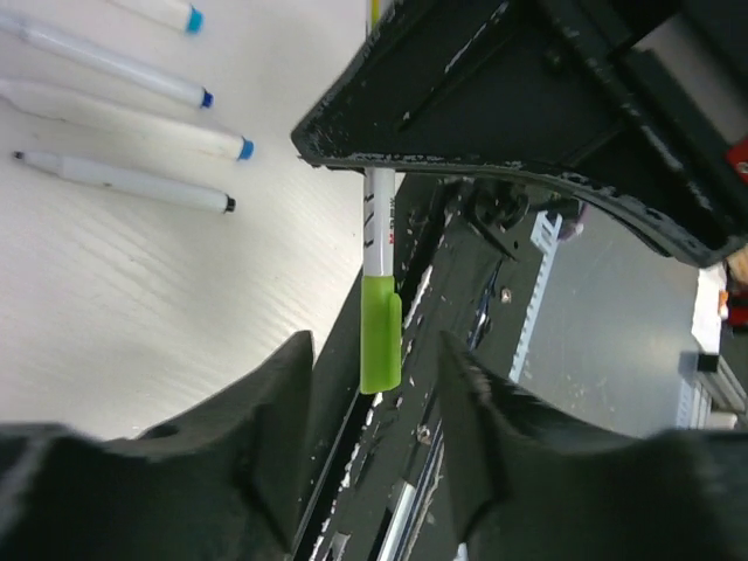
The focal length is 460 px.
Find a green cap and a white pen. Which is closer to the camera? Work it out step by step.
Green cap: at (380, 303), depth ≈ 14.6 cm
White pen: at (78, 170), depth ≈ 18.1 cm
Comparison: 14.6 < 18.1
Closer: green cap
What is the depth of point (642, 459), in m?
0.041
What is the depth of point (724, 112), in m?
0.089
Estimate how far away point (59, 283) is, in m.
0.179
